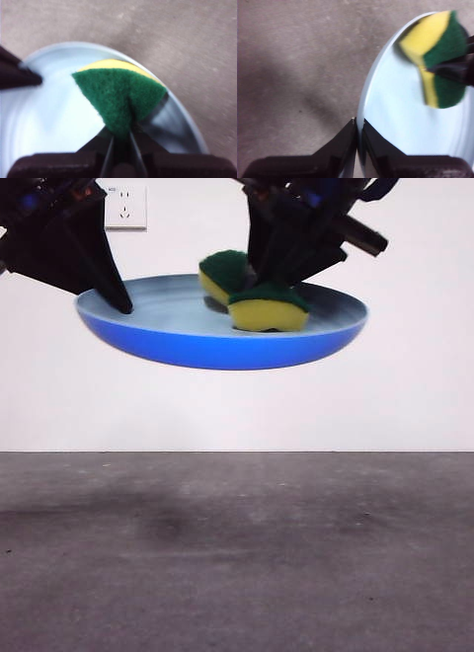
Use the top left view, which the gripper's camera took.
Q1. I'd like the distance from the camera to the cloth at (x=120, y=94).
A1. 98 millimeters or so.

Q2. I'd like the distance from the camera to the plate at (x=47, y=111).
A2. 209 millimeters or so.

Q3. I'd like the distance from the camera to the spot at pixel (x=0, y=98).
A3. 191 millimeters or so.

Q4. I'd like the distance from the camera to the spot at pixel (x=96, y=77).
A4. 99 millimeters or so.

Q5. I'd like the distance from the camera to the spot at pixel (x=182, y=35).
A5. 368 millimeters or so.

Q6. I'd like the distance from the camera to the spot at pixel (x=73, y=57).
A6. 185 millimeters or so.

